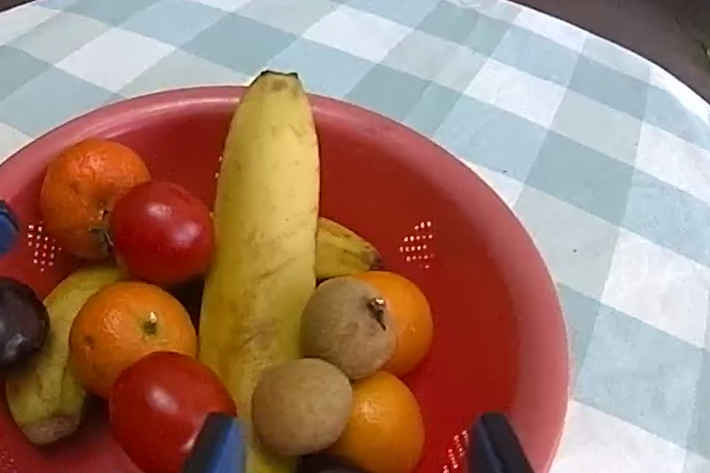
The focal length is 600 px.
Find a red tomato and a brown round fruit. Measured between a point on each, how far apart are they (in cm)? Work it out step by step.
Red tomato: at (162, 397), depth ~ 14.1 cm
Brown round fruit: at (349, 330), depth ~ 16.0 cm
Offset in the image plane ~ 4.8 cm
Depth offset = 16.0 - 14.1 = 1.9 cm
Distance = sqrt(offset in the image plane**2 + depth offset**2) = sqrt(4.8**2 + 1.9**2) = 5.2 cm
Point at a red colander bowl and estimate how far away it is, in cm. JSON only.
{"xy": [436, 224], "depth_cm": 20.2}
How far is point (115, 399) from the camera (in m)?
0.144
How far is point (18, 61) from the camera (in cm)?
30.9
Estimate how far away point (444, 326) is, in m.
0.193
